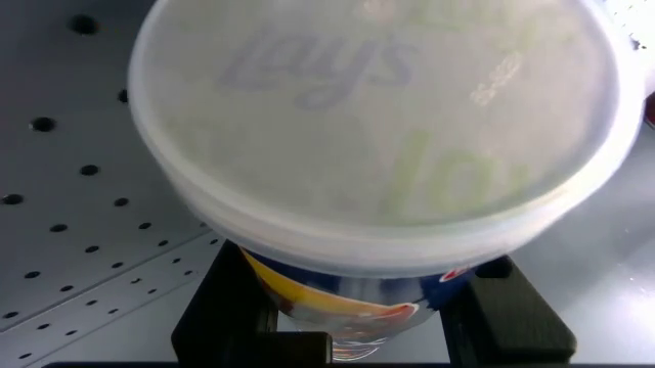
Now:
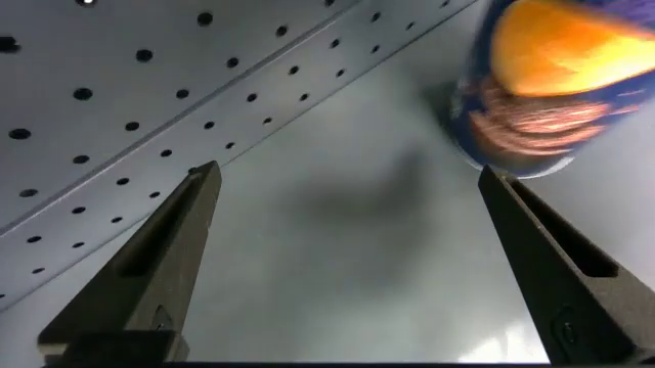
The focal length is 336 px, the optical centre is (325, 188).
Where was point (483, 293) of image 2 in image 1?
out of view
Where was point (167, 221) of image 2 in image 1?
on the gripper
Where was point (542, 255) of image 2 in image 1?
on the gripper
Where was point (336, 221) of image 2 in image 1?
out of view
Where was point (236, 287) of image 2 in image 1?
out of view
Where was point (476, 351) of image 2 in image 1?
out of view
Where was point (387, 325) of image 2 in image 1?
out of view
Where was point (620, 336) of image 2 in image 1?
on the gripper
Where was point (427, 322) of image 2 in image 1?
out of view
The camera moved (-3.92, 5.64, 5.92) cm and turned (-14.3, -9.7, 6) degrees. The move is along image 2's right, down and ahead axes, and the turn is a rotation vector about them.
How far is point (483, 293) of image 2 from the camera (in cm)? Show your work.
Match in image 1: out of view, so can't triangulate
Estimated depth ≈ 16.3 cm
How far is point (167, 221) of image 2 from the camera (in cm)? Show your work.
Match in image 1: it moves with the camera, so can't triangulate
Estimated depth ≈ 9.6 cm
